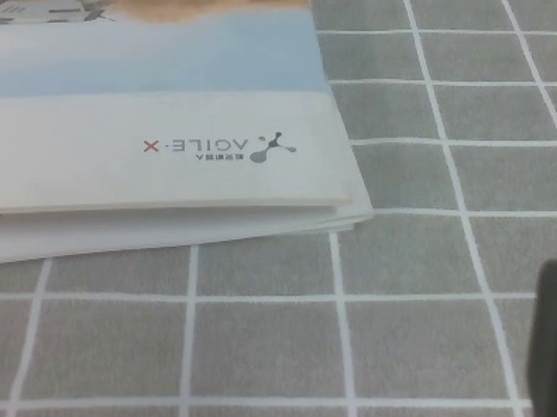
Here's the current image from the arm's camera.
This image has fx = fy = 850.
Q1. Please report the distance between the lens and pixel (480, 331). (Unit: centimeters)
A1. 27.0 centimeters

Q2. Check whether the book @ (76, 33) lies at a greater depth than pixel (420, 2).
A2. nope

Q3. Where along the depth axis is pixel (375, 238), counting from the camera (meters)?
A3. 0.297 meters

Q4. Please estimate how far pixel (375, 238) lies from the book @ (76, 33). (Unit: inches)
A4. 6.3 inches

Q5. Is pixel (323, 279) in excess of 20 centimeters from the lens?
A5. yep

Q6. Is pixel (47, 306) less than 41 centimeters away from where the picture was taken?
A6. yep

